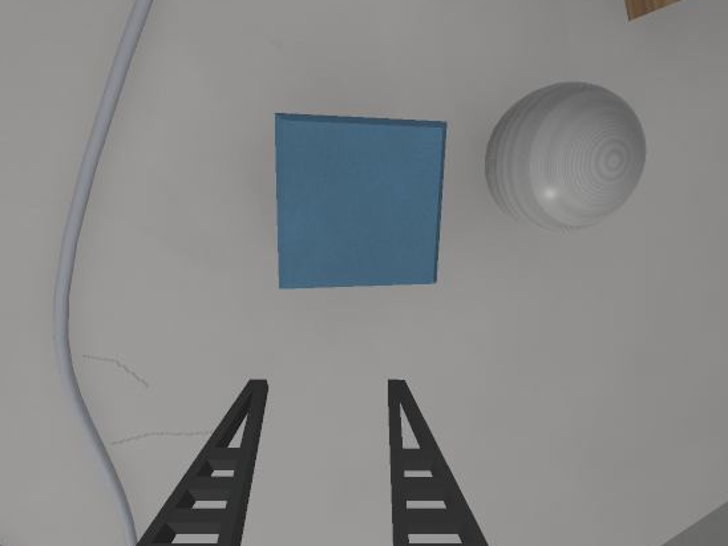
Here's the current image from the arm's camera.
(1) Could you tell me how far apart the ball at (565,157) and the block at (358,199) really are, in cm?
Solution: approx 5.0 cm
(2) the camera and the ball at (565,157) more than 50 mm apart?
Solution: Yes
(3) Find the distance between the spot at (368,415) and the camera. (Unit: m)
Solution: 0.146 m from the camera.
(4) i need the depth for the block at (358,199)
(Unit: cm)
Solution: Its depth is about 9.0 cm.
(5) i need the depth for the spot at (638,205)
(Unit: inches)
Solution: 5.8 in.
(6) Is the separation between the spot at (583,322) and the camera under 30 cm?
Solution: Yes
